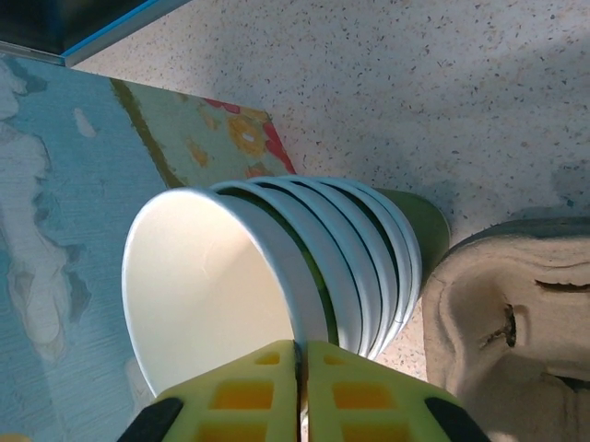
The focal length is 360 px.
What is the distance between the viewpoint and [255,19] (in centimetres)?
33.3

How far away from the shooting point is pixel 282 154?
0.319 m

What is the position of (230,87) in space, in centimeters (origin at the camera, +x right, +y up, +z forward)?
(-6.6, 13.7, 36.1)

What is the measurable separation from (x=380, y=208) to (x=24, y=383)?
0.465 feet

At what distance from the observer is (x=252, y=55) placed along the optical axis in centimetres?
34.0

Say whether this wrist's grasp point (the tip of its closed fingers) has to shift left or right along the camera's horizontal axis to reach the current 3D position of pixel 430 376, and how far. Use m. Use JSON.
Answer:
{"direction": "right", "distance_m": 0.061}

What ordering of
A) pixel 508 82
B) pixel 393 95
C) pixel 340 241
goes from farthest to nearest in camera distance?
pixel 393 95 → pixel 508 82 → pixel 340 241

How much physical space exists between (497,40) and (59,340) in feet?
0.906

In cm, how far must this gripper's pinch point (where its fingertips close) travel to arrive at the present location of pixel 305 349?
0.9

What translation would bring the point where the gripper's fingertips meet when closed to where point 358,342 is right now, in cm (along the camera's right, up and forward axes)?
(1.9, -0.5, 2.7)

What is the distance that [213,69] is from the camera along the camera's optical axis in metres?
0.373

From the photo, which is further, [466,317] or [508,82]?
[508,82]

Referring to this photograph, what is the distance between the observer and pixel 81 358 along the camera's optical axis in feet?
0.444

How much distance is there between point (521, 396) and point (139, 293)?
176 mm

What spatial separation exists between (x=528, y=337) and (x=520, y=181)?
0.316ft

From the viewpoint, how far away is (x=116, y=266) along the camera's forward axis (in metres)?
0.159

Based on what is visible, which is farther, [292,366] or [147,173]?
[147,173]

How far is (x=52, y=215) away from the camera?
14.9 cm

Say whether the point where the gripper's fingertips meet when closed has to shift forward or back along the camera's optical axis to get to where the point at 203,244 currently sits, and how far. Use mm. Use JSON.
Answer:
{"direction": "forward", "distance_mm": 54}

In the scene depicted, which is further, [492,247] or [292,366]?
[492,247]

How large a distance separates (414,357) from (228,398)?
24.0 centimetres

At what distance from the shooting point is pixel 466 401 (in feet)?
0.535

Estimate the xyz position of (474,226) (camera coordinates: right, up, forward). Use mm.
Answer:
(118, -1, 238)

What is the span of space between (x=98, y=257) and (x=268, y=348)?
0.354 feet

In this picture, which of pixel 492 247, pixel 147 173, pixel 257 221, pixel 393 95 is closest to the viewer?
pixel 257 221

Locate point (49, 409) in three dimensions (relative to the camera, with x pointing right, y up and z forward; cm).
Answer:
(-8.5, -6.4, 12.3)

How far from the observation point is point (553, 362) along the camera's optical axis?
168mm
